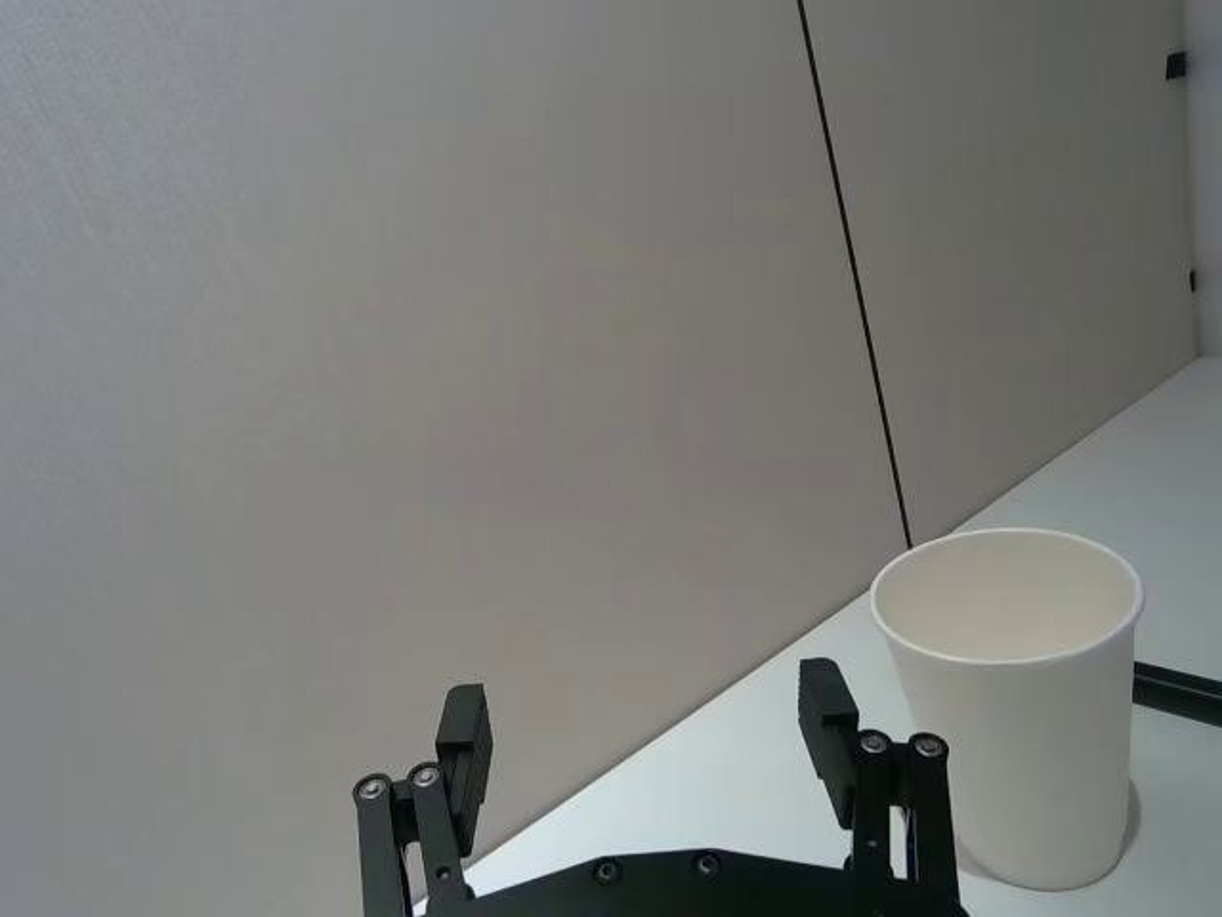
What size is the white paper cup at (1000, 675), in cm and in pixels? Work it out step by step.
Actual span: about 12.7 cm
Opposite edges: (987, 867), (1011, 530)
Apparent span = sqrt((1011 - 987)^2 + (867 - 530)^2) = 338 px
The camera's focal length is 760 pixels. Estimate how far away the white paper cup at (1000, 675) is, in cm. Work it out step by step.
Distance from the camera = focal length * actual span / apparent span = 760 * 12.7 / 338 = 28.6 cm
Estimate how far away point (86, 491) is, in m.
0.272
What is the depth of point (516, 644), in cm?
36.9
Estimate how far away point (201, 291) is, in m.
0.284
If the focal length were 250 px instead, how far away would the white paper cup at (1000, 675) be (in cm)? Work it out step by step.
Distance from the camera = focal length * actual span / apparent span = 250 * 12.7 / 338 = 9.4 cm
